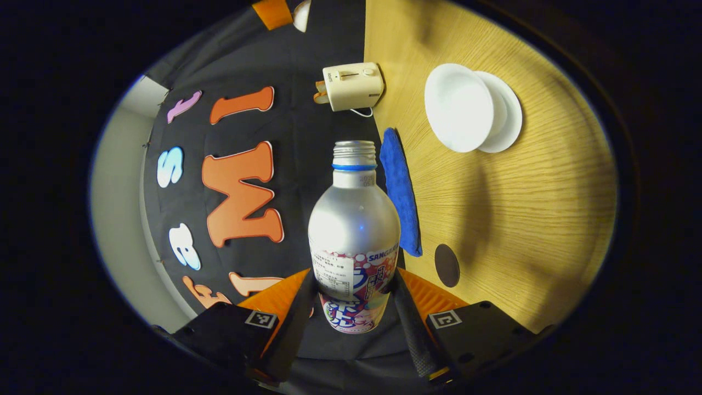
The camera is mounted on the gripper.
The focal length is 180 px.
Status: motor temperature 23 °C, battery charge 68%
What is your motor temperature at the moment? It's 23 °C.
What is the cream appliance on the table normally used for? It is a toaster, normally used for toasting slices of bread.
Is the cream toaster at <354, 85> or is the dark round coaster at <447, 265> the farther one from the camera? cream toaster
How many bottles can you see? I can see one bottle.
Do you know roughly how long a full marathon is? About 42 kilometres.
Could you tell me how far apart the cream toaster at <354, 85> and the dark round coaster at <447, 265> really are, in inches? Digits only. 19.0
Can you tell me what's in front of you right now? I see a silver metal bottle between my gripper's fingers, with a wooden table holding a cream toaster, a blue cloth and white dishware, and colourful letters on a dark backdrop.
